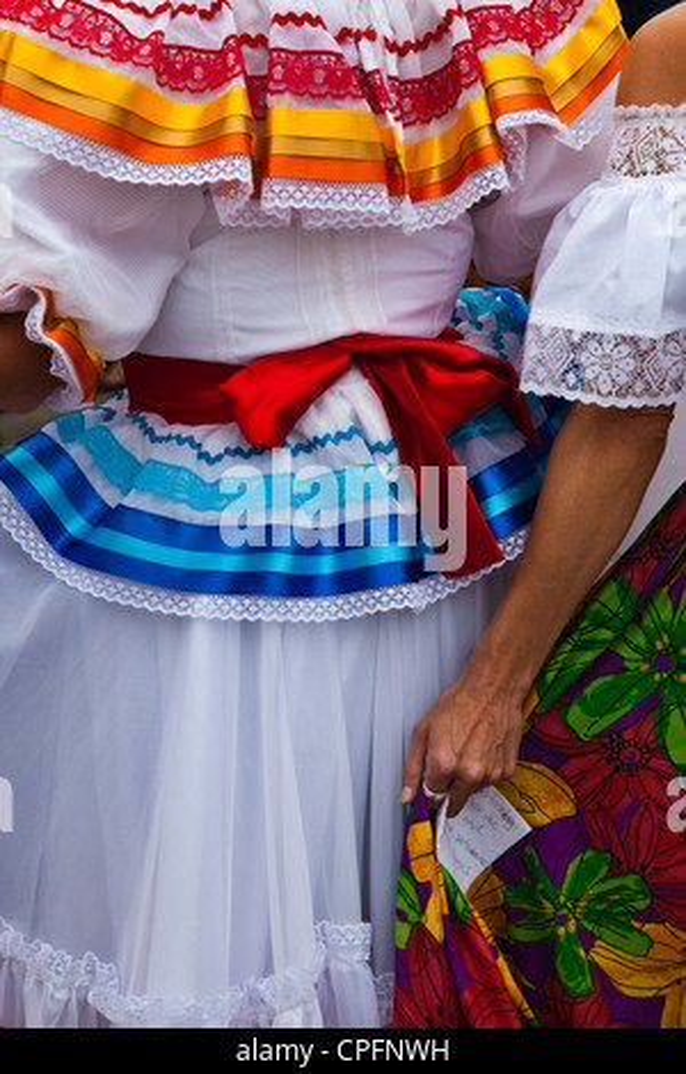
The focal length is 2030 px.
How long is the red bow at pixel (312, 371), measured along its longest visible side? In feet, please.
1.1 feet
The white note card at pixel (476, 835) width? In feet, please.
0.2 feet
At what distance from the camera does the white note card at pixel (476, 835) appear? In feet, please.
5.3 feet
